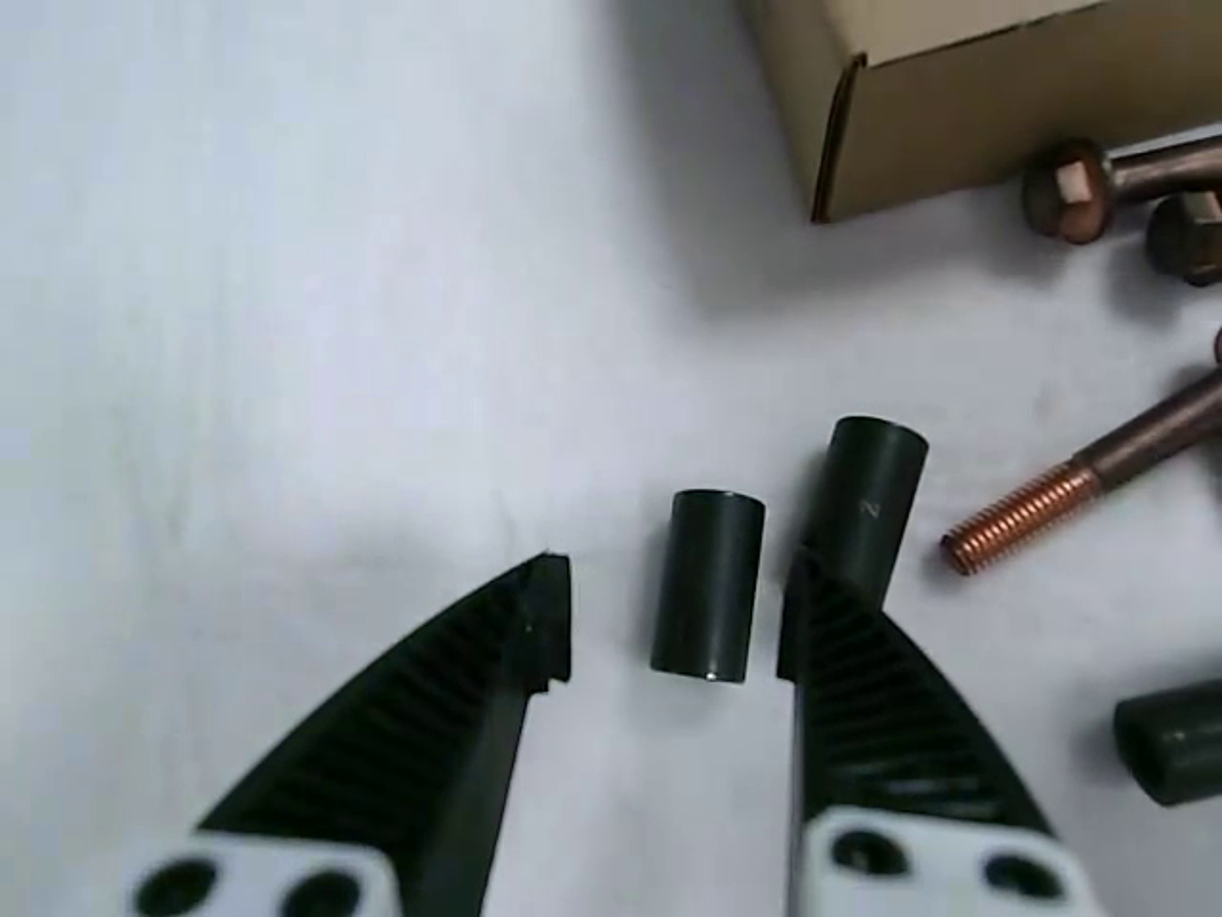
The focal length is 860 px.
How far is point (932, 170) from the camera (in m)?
0.172
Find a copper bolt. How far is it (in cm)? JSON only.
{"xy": [1089, 480], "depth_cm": 15.7}
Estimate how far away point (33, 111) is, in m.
0.212
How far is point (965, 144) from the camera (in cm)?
16.6
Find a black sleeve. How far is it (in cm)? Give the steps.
Pixel: (709, 583)
Edge pixels: (696, 677), (721, 491)
Span in the image = sqrt((721 - 696)^2 + (677 - 491)^2) = 188 px
Physical span: about 3.3 cm
Depth = focal length * physical span / span in the image = 860 * 3.3 / 188 = 15.1 cm
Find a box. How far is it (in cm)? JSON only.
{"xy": [955, 96], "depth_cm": 15.1}
